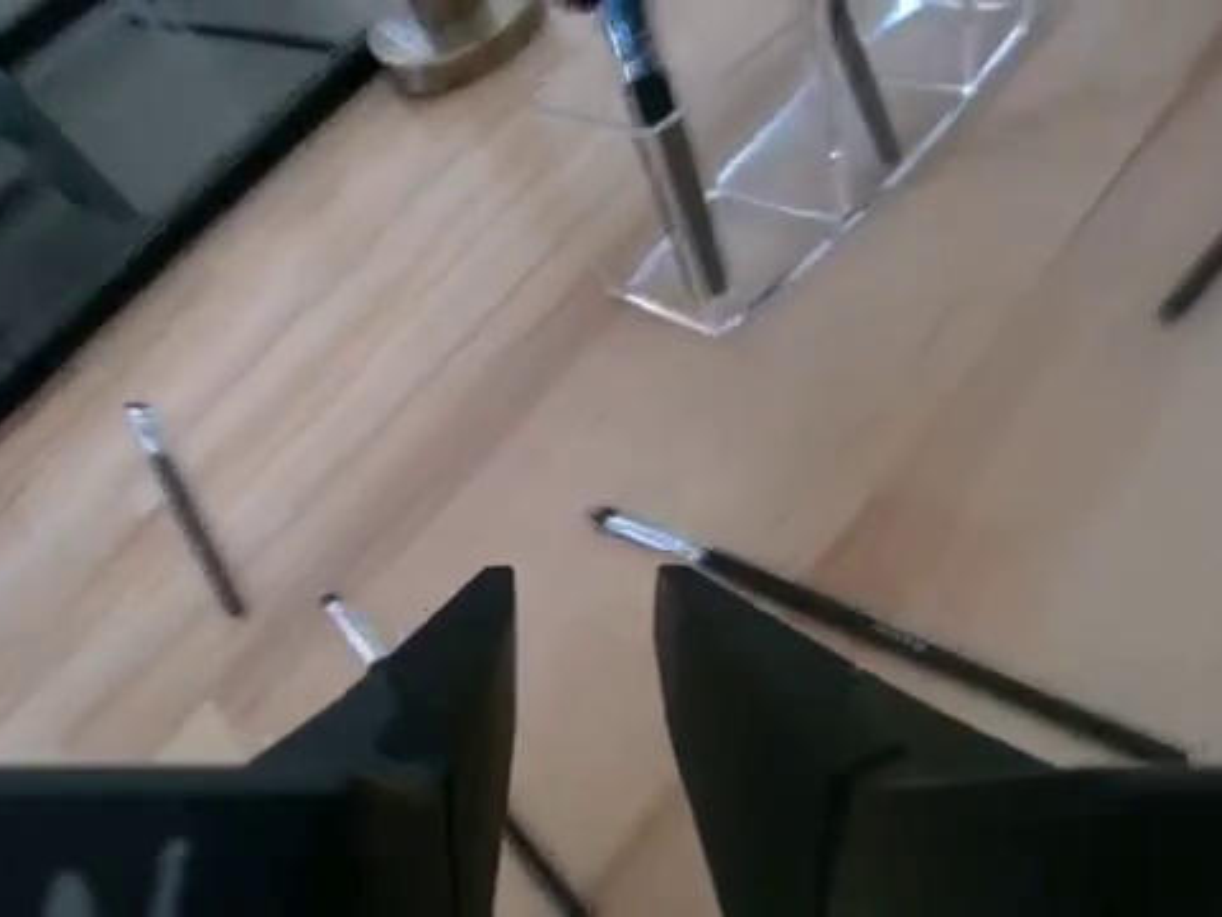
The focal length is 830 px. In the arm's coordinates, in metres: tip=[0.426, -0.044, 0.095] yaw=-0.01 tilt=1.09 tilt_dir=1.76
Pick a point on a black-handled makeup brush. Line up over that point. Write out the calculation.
Black-handled makeup brush: pixel (1116, 729)
Going straight down, the gripper lands at: (720, 831)
Gap right in the picture ≈ 0.082 m
Gap up in the picture ≈ 0.010 m
Picture right, in the arm's axes = (cos(yaw), sin(yaw)) = (cos(-0.01), sin(-0.01)) = (1.000, -0.010)
Picture up, in the arm's axes = (-sin(yaw), cos(yaw)) = (0.010, 1.000)
Move = gap right * picture right + gap up * picture up = 0.082 * (1.000, -0.010) + 0.010 * (0.010, 1.000) = (0.082, 0.009) m
Goal = tip + move = (0.426, -0.044) + (0.082, 0.009) = (0.508, -0.035) m
Length of the move = sqrt(0.082^2 + 0.009^2) = 0.082 m
Lined up before the move (within 0.02 m)? 0.082 >= 0.02, so no
